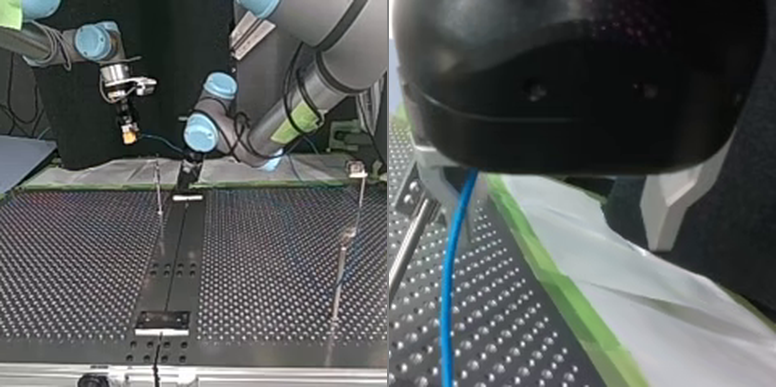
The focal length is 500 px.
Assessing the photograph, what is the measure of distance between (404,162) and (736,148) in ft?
1.714

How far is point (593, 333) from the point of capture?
447 mm

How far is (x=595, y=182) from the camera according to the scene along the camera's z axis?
1.087 m

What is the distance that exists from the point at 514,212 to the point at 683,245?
34.7cm

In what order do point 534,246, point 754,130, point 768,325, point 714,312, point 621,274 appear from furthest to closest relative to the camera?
point 754,130 > point 768,325 > point 714,312 > point 621,274 > point 534,246

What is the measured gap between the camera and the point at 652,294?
0.627 m

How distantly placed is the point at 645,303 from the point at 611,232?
1.038ft

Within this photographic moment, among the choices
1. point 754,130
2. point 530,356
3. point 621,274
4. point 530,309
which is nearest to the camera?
point 530,356

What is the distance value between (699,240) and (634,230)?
0.117 m

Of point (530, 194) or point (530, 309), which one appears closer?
point (530, 309)

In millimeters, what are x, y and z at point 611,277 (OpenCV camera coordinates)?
(35, 104, 619)

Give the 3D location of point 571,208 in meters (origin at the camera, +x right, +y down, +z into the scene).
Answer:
(-0.018, 0.027, 0.856)

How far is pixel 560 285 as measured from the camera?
50.9 centimetres

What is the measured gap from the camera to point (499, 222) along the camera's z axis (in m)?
0.597

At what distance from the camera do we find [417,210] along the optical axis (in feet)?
0.771

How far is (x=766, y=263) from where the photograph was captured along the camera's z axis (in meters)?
0.830

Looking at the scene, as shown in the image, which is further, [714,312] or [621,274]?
[714,312]

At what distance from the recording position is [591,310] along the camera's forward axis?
493 millimetres

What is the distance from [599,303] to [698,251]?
0.394m

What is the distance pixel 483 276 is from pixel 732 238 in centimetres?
52.2

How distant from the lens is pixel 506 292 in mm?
439

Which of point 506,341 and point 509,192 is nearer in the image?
point 506,341

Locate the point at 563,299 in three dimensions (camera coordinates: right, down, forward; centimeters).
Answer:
(-1.8, 10.4, 48.5)
